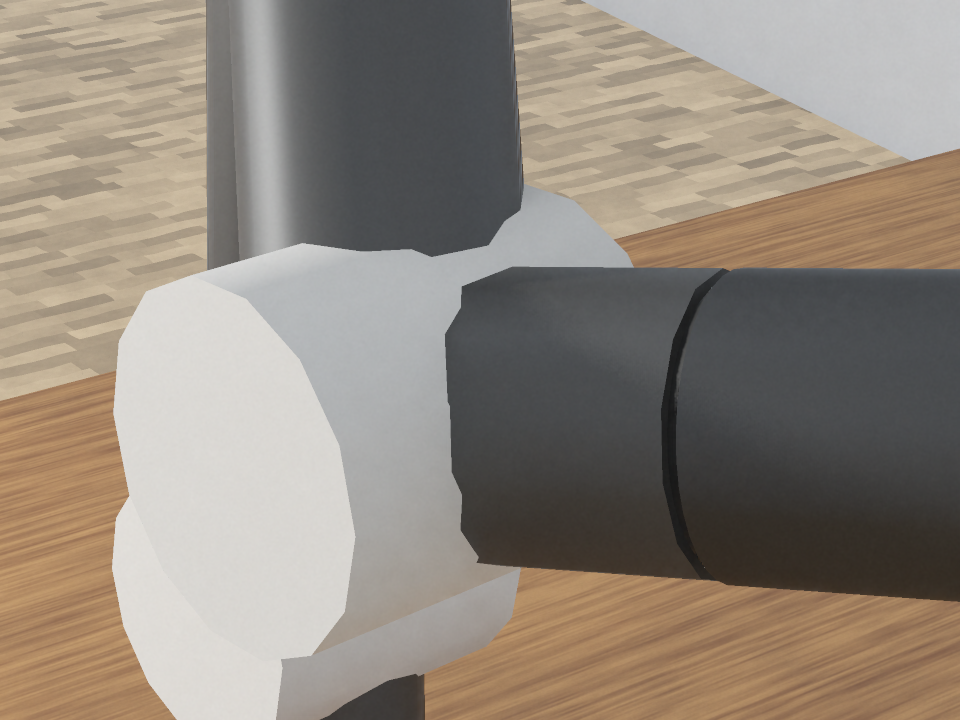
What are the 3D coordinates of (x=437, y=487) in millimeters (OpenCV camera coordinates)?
(-8, 23, 453)

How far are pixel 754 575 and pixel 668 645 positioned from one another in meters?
0.489

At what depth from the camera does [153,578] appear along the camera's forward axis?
66.3cm

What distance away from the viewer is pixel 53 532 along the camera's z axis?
3.324ft

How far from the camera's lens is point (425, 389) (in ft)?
1.483

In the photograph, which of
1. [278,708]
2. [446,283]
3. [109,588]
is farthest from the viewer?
[109,588]

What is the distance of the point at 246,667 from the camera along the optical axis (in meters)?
0.639

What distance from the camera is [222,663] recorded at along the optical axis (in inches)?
25.50

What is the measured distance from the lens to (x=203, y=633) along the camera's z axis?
2.136 ft

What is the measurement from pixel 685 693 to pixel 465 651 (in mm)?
223

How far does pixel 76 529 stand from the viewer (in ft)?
3.333

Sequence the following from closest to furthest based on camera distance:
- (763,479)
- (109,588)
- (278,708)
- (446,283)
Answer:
(763,479) → (446,283) → (278,708) → (109,588)

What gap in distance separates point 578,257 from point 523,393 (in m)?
0.047

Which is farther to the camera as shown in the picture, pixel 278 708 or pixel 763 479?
pixel 278 708

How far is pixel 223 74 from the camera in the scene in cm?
60.1

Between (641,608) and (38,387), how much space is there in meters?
2.041

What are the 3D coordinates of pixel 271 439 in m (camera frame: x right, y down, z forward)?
(-0.038, 0.014, 0.453)

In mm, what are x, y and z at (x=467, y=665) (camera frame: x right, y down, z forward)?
(-5, 111, 912)

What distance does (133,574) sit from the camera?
670mm

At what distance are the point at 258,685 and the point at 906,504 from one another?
263 mm

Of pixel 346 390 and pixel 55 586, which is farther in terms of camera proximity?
pixel 55 586

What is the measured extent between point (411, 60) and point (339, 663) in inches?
8.30

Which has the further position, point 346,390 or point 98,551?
point 98,551
